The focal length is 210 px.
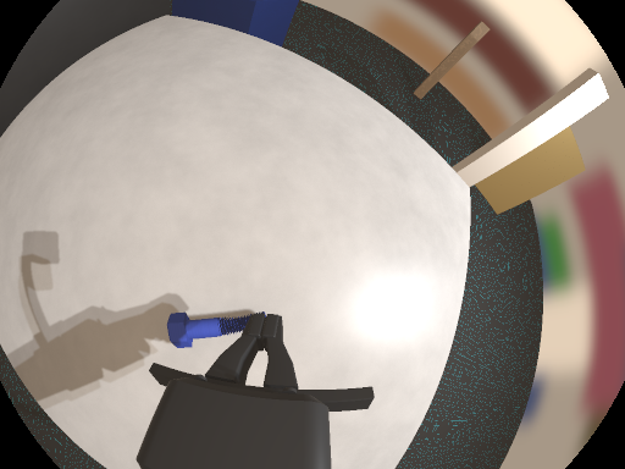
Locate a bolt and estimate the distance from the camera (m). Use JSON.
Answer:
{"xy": [202, 327], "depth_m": 0.136}

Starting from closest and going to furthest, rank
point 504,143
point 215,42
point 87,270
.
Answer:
point 87,270, point 215,42, point 504,143

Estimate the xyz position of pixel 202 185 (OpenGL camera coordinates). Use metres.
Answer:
(-0.109, 0.049, -0.189)

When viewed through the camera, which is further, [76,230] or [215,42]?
[215,42]

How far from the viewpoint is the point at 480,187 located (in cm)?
171.5

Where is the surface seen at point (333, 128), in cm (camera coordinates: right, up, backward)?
(3.0, 14.9, -27.7)

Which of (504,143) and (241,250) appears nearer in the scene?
(241,250)

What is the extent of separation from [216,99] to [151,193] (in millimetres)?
154

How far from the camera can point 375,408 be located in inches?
6.96

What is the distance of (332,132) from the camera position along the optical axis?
27.3cm

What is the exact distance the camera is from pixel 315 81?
12.06 inches

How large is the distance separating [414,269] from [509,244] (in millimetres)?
2682

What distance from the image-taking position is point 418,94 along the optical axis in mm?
1894

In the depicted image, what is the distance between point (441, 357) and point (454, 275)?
0.126 m

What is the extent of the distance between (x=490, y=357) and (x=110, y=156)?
2278mm

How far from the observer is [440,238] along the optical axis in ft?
0.945

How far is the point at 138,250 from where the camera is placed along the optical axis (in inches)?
5.87

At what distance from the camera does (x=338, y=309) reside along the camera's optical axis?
20.0 cm
